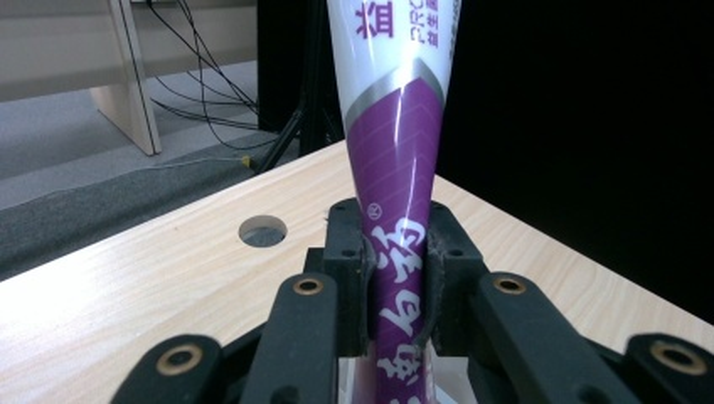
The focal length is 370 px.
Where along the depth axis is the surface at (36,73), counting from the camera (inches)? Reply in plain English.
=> Depth: 43.1 inches.
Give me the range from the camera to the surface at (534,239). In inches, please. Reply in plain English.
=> Around 16.9 inches.
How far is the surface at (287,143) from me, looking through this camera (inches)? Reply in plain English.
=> Close to 53.4 inches.
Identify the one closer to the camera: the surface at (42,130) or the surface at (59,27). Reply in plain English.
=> The surface at (59,27) is the nearer one.
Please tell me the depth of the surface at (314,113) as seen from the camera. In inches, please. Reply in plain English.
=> The camera is 48.9 inches from the surface at (314,113).
